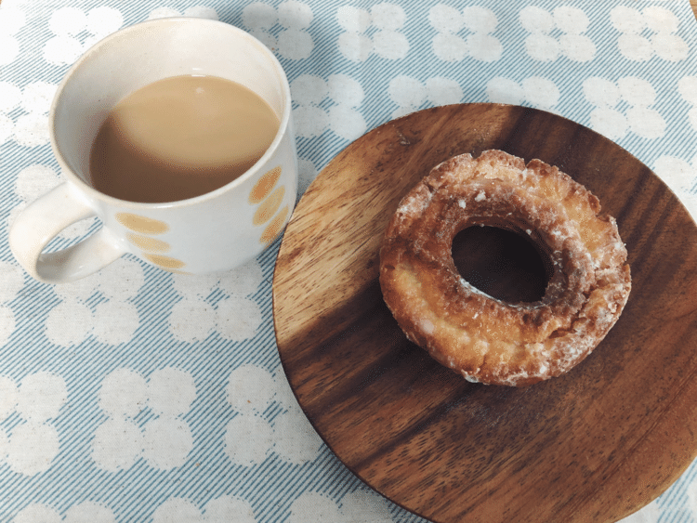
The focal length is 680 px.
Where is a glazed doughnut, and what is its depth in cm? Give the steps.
Position in the image: (484, 316)
Edges: (387, 227), (620, 312)
Span in pixels = √((620 − 387)² + (312 − 227)²) = 248 px
True span ≈ 9.8 cm
Distance = focal length × true span ÷ span in pixels = 680 × 9.8 ÷ 248 = 26.9 cm
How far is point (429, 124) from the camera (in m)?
0.305
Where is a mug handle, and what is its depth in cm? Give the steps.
Position in the image: (49, 228)
Edges: (15, 220), (114, 260)
Span in pixels = √((114 − 15)² + (260 − 220)²) = 107 px
True span ≈ 3.7 cm
Distance = focal length × true span ÷ span in pixels = 680 × 3.7 ÷ 107 = 23.5 cm
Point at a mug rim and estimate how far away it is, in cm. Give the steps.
Position in the image: (193, 199)
Edges: (52, 141), (288, 89)
Span in pixels = √((288 − 52)² + (141 − 89)²) = 242 px
True span ≈ 8.0 cm
Distance = focal length × true span ÷ span in pixels = 680 × 8.0 ÷ 242 = 22.5 cm
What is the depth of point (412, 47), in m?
0.364
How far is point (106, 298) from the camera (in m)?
0.304
